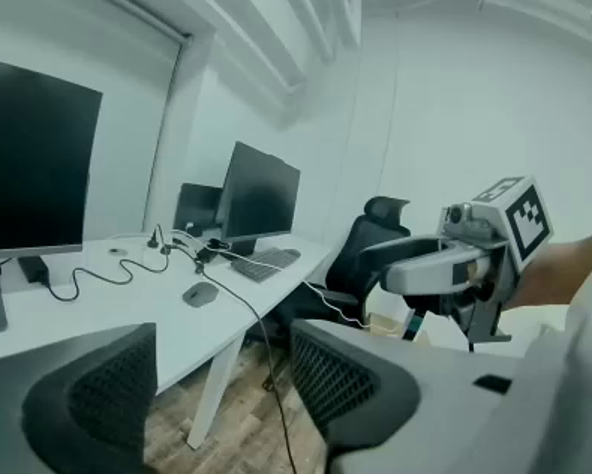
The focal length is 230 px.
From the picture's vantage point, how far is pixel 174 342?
14.61 inches

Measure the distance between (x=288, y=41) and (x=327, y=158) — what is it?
905 mm

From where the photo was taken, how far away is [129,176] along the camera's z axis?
851 millimetres

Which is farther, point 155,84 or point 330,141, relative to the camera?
point 330,141

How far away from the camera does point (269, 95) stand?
4.682 ft

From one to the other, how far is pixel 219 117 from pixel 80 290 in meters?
1.035

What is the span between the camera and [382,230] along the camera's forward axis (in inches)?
57.89

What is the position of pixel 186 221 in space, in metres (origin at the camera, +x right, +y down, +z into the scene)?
(-0.519, -0.071, 0.993)

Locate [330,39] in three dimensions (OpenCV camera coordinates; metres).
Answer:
(0.402, -1.637, 1.580)

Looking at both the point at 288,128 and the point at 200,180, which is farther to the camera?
the point at 288,128

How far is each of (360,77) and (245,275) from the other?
1.799 m

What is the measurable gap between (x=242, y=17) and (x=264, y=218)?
1.131 m

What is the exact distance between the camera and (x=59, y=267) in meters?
0.370

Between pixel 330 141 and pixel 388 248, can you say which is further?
pixel 330 141

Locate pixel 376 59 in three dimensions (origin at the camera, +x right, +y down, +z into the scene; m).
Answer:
(0.751, -1.402, 1.582)

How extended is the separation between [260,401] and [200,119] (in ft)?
4.916

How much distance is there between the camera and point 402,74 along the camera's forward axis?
61.62 inches

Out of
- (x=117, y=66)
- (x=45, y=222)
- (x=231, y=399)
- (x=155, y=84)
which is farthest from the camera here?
(x=231, y=399)

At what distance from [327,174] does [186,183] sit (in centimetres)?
117.2

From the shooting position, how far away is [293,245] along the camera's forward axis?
1463 mm

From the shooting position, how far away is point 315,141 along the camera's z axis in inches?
69.78

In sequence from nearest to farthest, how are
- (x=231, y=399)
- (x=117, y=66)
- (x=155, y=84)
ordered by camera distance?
(x=117, y=66)
(x=155, y=84)
(x=231, y=399)

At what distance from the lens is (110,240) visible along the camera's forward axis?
635mm
